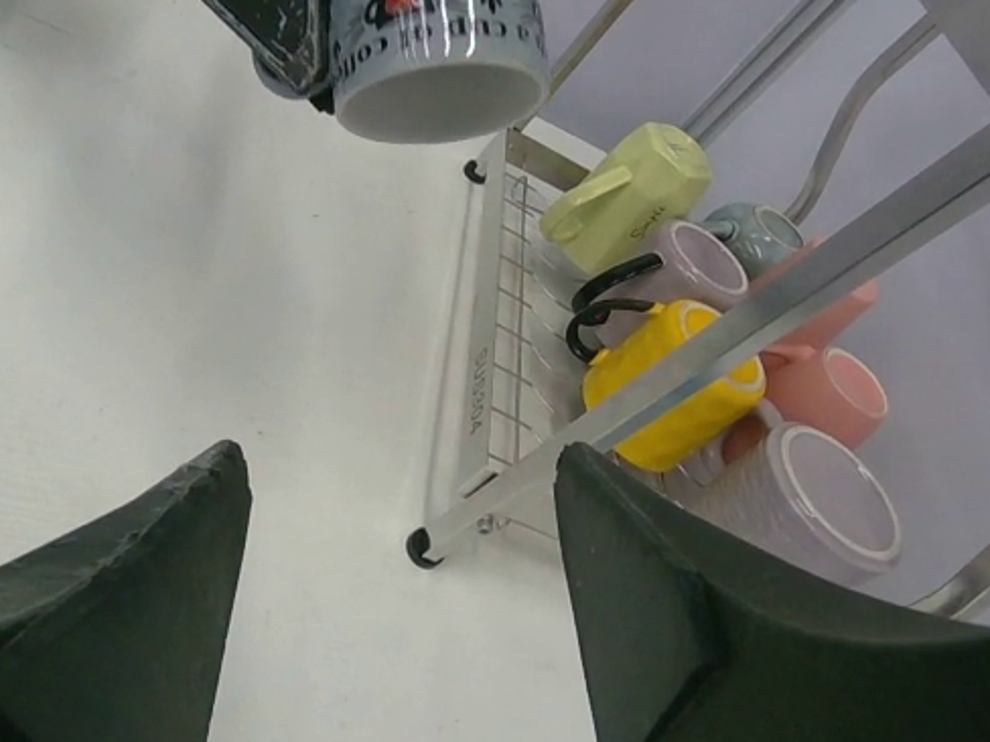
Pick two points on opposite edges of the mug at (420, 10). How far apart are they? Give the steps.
Real size ≈ 6.4 cm
Edge pixels: (331, 10), (540, 10)
Size in the image = 540 - 331 = 209 px
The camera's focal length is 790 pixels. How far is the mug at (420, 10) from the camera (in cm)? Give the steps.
Depth = focal length * real size / size in the image = 790 * 6.4 / 209 = 24.2 cm
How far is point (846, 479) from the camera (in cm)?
47.8
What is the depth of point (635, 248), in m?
0.606
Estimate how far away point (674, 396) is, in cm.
31.7
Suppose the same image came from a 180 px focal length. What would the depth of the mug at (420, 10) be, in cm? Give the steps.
Depth = focal length * real size / size in the image = 180 * 6.4 / 209 = 5.5 cm
